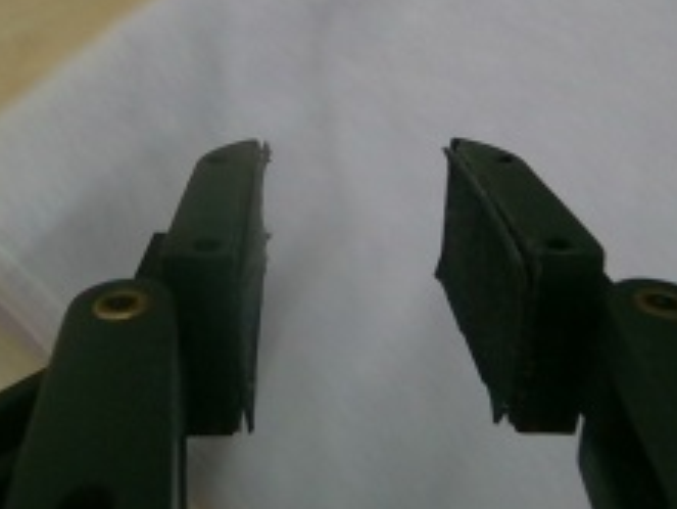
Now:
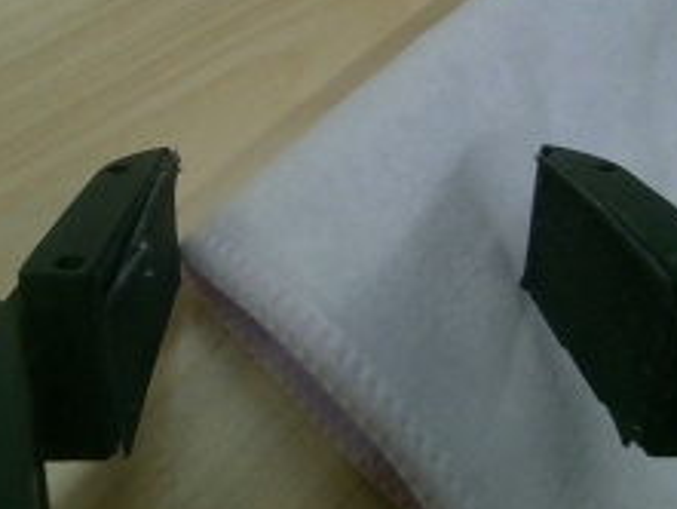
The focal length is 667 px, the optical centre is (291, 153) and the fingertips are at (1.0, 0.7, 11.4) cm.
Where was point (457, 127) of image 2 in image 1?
[135, 90]
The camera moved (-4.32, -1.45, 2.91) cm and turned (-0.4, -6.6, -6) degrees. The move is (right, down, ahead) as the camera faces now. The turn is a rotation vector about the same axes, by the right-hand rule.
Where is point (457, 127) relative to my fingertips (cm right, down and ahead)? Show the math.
Match in image 1: (135, 90)
Lens distortion: small
With the camera's turn undone = (135, 90) rotated by (0.4, 6.6, 6) degrees = (222, 75)
Parallax in x = 222 − 457 = -235 px
Pixels from centre = 222 − 291 = -69 px
Depth = (focal length × move right − pixels from centre × move ahead) / parallax = (667 × (-4.32) − (-69) × 2.91) / (-235) = (-2881.44 − (-200.79)) / (-235) = -2680.65 / (-235) = 11.4 cm
Right of the camera = (x − centre x) × depth / focal length = (457 − 291) × 11.4 / 667 = 2.8 cm
Down from the camera = (y − centre y) × depth / focal length = (127 − 153) × 11.4 / 667 = -0.4 cm
Offset = (right, down, depth) − fingertips = (2.8, -0.4, 11.4) − (1.0, 0.7, 11.4) = (1.8, -1.1, 0.0) cm
Between the fingers? maybe
